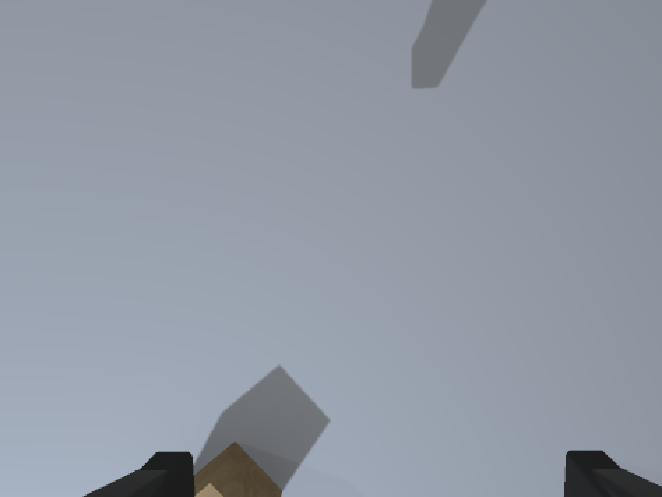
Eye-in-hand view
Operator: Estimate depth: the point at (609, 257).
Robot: ~166 mm.
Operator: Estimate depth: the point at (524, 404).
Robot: ~172 mm.
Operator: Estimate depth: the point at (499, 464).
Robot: ~174 mm.
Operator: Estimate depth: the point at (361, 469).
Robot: ~179 mm.
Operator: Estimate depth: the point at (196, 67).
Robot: ~175 mm.
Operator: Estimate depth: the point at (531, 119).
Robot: ~166 mm.
